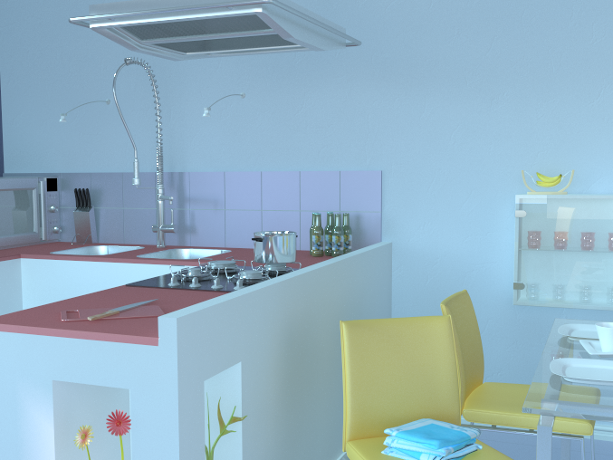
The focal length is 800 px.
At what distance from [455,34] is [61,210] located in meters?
2.22

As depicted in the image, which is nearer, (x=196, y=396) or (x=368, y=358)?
(x=196, y=396)

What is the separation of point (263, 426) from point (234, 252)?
4.92 feet

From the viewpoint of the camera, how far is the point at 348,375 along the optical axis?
7.45ft

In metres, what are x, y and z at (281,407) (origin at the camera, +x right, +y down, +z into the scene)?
(-0.08, 0.54, 2.43)

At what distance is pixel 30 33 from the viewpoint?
425 centimetres

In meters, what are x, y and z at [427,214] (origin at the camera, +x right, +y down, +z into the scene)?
(0.53, -0.07, 3.59)

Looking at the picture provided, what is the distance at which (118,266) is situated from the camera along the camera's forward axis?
11.4 ft

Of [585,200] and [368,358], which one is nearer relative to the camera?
[368,358]

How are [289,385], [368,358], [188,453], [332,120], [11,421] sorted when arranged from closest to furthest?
[188,453] < [11,421] < [368,358] < [289,385] < [332,120]

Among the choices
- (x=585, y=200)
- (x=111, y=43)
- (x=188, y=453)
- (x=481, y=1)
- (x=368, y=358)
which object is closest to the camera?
(x=188, y=453)

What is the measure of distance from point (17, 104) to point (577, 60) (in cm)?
284

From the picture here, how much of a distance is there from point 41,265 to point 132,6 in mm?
1603

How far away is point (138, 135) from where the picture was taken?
4.07 meters

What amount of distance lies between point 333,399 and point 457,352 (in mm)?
553

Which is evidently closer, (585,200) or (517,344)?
(585,200)

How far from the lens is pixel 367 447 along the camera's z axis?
219 cm

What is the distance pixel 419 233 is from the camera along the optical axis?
361 cm

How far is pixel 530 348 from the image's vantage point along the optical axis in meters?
3.48

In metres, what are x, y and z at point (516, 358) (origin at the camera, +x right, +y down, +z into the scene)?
(0.90, 0.55, 3.50)

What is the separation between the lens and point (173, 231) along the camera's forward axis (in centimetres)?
387

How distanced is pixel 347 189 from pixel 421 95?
529mm

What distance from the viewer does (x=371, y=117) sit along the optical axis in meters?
3.64
